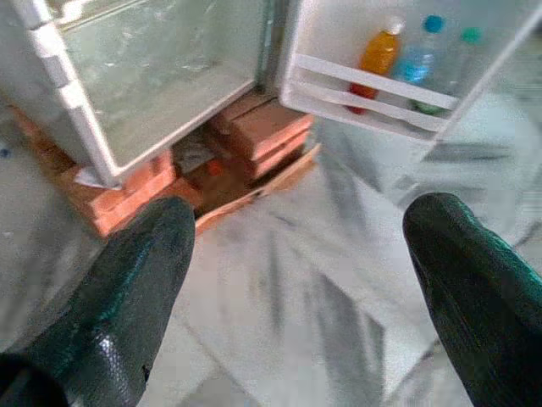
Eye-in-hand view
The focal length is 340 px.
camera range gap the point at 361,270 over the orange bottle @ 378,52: 25 centimetres.
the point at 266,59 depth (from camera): 73 centimetres.
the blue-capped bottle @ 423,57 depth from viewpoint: 58 centimetres.
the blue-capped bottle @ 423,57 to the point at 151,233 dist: 64 centimetres.
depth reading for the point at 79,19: 44 centimetres.
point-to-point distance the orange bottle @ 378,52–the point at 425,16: 9 centimetres.
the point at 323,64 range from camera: 62 centimetres.
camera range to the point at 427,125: 65 centimetres.
